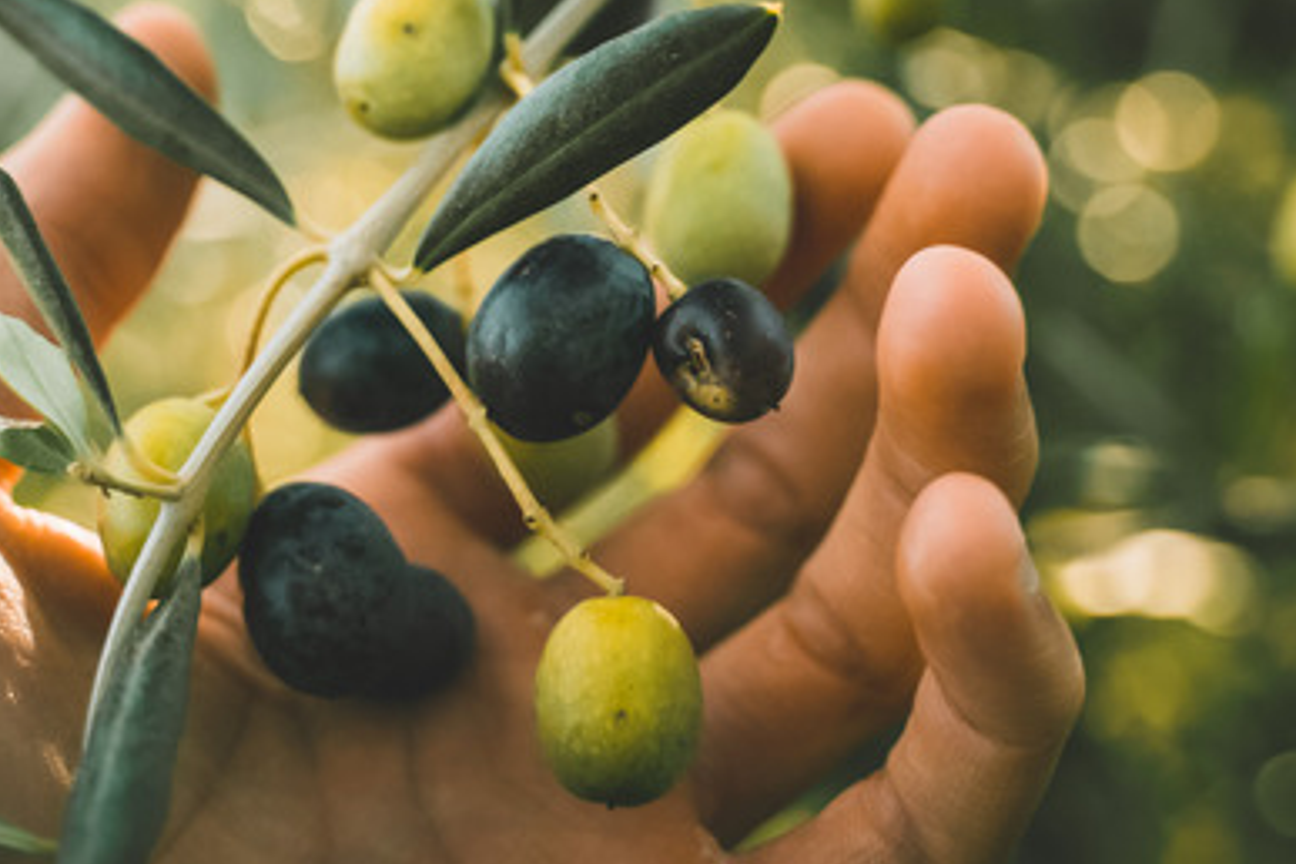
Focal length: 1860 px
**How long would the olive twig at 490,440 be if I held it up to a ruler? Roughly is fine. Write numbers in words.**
Four centimetres.

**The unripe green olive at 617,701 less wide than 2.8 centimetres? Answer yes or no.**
Yes.

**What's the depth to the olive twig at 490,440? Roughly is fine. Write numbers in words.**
Nineteen centimetres.

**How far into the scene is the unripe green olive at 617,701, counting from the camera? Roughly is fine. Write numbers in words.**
Nineteen centimetres.

